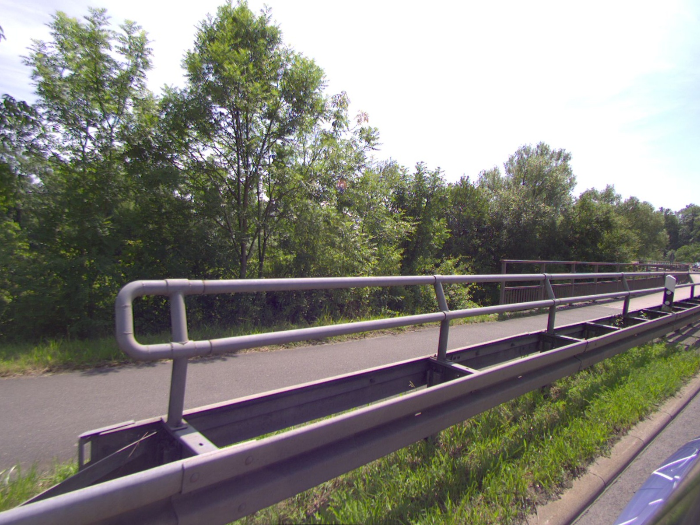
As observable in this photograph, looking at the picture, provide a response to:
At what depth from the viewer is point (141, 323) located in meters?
7.20

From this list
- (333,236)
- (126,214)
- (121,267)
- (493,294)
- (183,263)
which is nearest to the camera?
(126,214)

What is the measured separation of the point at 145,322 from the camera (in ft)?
23.5

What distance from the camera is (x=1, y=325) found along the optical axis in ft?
20.0

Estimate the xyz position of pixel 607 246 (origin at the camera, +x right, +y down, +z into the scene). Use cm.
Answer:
(2289, -134, 4072)

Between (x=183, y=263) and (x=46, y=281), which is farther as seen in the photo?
(x=183, y=263)

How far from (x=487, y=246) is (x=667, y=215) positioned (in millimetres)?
45896

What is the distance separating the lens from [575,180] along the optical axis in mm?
38163

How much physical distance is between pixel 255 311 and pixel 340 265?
6.55 ft

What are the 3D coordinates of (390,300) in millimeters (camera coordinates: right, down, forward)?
(1170, 1068, 12829)

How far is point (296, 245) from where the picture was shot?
8563mm

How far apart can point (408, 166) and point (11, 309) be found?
10.9m

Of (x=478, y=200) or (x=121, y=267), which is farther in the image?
(x=478, y=200)

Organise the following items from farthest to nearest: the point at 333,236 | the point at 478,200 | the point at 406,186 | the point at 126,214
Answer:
the point at 478,200 > the point at 406,186 > the point at 333,236 > the point at 126,214

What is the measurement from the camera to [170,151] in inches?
318

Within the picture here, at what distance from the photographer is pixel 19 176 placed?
5.92 m

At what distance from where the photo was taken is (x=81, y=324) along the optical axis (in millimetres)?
5833

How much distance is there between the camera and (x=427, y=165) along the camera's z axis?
1341 cm

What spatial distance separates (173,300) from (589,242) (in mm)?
38507

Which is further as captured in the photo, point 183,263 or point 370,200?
point 370,200

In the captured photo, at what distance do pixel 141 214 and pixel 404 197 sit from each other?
7961mm

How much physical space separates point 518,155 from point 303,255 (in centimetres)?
4232

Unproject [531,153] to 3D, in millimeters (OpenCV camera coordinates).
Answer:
(17107, -9906, 42383)
